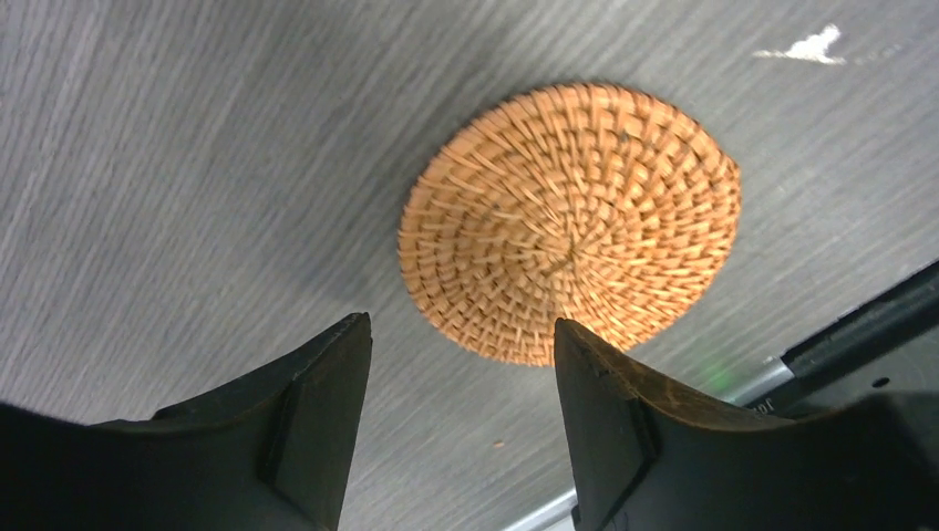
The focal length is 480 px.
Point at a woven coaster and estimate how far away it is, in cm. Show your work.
Pixel: (571, 210)
Opposite edges: (449, 337), (685, 115)
Size in pixels = sqrt((685 - 449)^2 + (337 - 115)^2) = 324 px
True size ≈ 9.4 cm
Distance from the camera = focal length * true size / size in pixels = 480 * 9.4 / 324 = 13.9 cm
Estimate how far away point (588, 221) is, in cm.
13.7
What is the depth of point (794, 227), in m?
0.15
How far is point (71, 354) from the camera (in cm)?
16.3
